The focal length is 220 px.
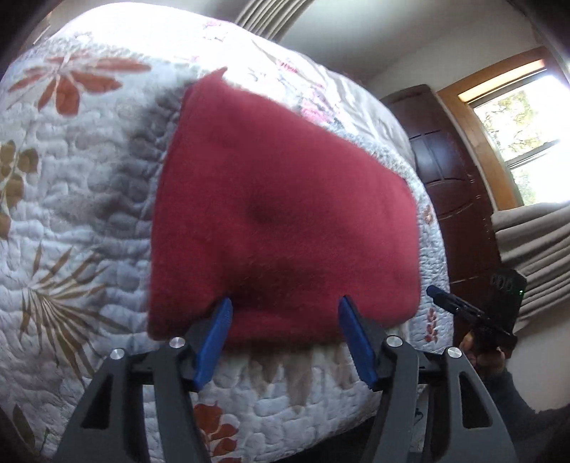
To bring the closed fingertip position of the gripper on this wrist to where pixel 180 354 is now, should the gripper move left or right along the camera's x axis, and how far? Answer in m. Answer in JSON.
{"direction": "left", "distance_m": 0.039}

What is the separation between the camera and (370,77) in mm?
1574

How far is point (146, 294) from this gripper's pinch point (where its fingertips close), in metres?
0.100

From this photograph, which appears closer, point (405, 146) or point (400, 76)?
point (405, 146)

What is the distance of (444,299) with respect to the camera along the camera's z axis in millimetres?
294

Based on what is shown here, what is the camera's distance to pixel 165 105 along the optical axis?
0.172 m

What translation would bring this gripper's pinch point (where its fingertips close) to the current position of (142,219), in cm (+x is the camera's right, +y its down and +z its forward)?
(-11.4, -5.2, 1.8)

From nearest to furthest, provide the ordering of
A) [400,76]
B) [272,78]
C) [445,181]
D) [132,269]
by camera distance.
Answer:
[132,269], [272,78], [445,181], [400,76]

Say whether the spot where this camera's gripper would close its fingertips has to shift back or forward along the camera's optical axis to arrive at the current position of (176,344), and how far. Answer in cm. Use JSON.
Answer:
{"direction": "back", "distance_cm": 5.9}

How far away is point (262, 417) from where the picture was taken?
142mm

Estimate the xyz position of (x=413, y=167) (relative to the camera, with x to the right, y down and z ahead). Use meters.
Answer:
(0.722, -0.414, 1.012)

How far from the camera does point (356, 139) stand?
0.503 m

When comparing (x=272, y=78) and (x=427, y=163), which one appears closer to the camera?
(x=272, y=78)

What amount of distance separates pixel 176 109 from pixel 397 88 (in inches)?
79.05

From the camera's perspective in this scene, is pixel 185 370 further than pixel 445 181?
No

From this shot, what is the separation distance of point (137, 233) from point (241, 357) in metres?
0.126

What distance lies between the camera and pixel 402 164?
0.540 m

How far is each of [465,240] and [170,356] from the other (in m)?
1.252

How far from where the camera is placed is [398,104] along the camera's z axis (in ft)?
4.091

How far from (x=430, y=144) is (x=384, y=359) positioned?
4.885 feet

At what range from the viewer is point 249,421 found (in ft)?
0.448

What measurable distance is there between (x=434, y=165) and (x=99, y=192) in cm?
145.2

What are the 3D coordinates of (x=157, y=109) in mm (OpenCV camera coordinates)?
(-129, -135, 164)

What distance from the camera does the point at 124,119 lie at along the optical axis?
0.454 feet

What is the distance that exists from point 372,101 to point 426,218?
2.708 ft

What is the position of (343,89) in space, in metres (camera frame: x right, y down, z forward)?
(0.317, -0.809, 0.922)

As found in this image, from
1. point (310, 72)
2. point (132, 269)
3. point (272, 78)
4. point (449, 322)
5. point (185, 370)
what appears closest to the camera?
point (185, 370)
